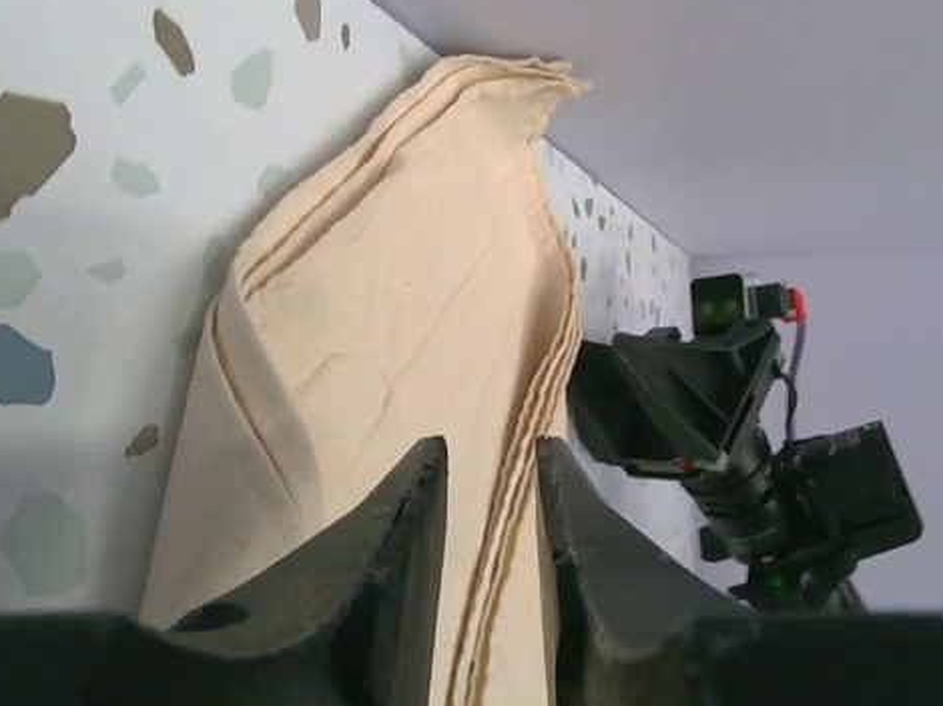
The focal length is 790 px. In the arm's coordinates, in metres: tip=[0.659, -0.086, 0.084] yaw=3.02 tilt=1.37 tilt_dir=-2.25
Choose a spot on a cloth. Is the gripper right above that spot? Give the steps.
Cloth: pixel (396, 309)
Where the gripper would land: (290, 444)
Gap right in the picture ≈ 0.075 m
Gap up in the picture ≈ 0.040 m
Picture right, in the arm's axes = (cos(yaw), sin(yaw)) = (cos(3.02), sin(3.02)) = (-0.993, 0.121)
Picture up, in the arm's axes = (-sin(yaw), cos(yaw)) = (-0.121, -0.993)
Move = gap right * picture right + gap up * picture up = 0.075 * (-0.993, 0.121) + 0.040 * (-0.121, -0.993) = (-0.079, -0.031) m
Target = tip + move = (0.659, -0.086) + (-0.079, -0.031) = (0.580, -0.117) m
Length of the move = sqrt((-0.079)^2 + (-0.031)^2) = 0.085 m
Lined up (within 0.02 m)? 0.085 >= 0.02, so no
